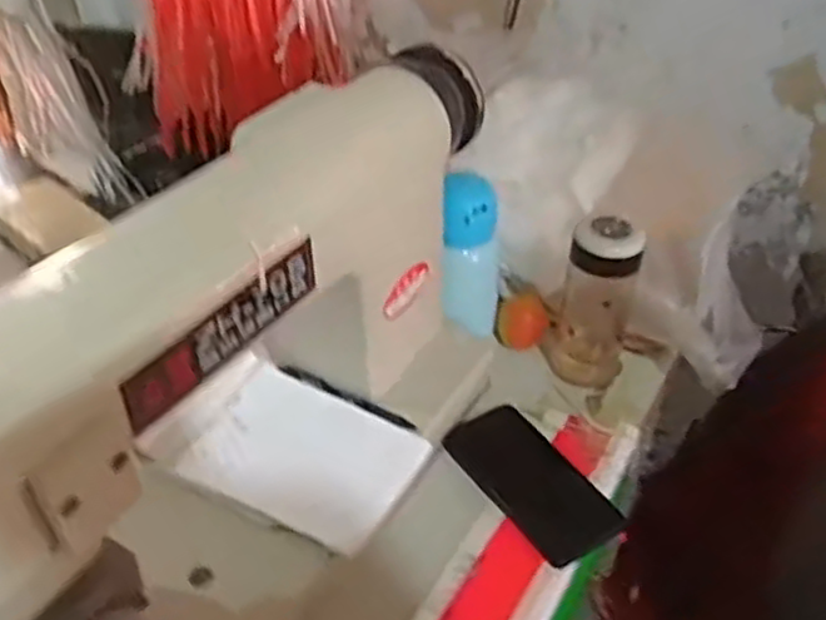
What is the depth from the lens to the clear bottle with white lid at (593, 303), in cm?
82.0
